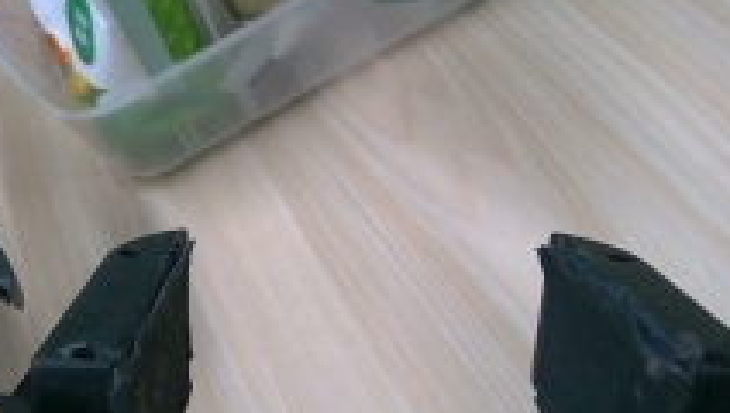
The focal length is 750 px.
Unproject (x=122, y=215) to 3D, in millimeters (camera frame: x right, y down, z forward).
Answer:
(-95, 3, 284)

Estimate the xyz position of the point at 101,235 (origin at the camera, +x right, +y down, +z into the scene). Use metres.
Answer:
(-0.102, 0.011, 0.281)

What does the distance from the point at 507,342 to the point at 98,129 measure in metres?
0.151

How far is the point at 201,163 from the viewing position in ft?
0.949

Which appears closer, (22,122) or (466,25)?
(466,25)

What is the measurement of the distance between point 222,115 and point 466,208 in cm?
9.6

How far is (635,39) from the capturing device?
27.2cm

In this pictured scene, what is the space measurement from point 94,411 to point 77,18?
205 millimetres

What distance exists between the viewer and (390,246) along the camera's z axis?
0.814 ft

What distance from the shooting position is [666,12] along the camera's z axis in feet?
0.902

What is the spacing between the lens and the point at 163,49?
9.57 inches

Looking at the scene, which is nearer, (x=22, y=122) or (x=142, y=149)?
(x=142, y=149)

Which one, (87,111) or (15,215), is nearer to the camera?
(87,111)

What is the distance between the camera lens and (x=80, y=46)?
246 millimetres

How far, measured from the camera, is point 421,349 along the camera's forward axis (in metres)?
0.225

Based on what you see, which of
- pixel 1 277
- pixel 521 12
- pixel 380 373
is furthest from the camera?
pixel 521 12

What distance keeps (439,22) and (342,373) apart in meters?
0.147

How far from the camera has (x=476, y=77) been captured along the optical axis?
0.280 meters

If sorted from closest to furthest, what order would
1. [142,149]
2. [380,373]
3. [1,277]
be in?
[1,277] < [380,373] < [142,149]

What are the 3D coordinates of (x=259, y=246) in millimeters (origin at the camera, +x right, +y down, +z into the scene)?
(-37, 14, 261)

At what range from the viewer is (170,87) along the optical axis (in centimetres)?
24.7

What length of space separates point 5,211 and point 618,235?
0.237 metres

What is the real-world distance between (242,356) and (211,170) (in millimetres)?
81
